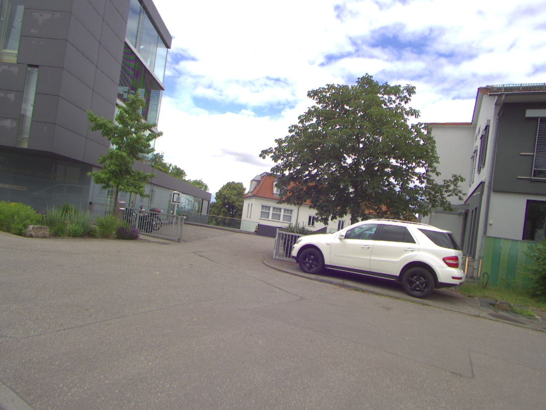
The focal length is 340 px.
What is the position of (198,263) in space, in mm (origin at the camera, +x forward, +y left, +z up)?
(9308, 2080, -1560)

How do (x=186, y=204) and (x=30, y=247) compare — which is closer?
(x=30, y=247)

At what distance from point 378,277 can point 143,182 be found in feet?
32.0

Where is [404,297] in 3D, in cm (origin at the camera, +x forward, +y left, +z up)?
(815, -320, -216)

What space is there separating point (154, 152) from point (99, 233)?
407cm

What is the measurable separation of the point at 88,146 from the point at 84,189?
2.21m

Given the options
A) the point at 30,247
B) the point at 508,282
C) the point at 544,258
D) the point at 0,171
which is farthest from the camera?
the point at 0,171

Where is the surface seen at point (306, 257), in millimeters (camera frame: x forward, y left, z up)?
(10297, -1042, -1544)

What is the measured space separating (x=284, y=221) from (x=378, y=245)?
31.7m

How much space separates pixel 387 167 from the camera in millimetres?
12603

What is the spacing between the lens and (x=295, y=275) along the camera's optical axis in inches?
369

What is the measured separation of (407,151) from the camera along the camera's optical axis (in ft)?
37.1

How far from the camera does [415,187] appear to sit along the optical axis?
12.1 meters

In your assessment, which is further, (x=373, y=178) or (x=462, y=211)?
(x=462, y=211)

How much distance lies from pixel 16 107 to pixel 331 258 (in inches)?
530

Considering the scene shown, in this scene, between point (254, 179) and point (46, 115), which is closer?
point (46, 115)

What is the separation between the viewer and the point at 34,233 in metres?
9.56

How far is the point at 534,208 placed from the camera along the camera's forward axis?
52.5 feet

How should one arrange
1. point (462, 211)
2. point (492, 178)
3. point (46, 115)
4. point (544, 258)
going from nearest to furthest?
point (544, 258) < point (46, 115) < point (492, 178) < point (462, 211)

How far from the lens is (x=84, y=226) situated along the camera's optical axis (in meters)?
11.6

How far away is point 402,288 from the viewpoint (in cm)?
927

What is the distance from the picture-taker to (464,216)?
22107 millimetres

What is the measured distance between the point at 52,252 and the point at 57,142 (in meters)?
7.66
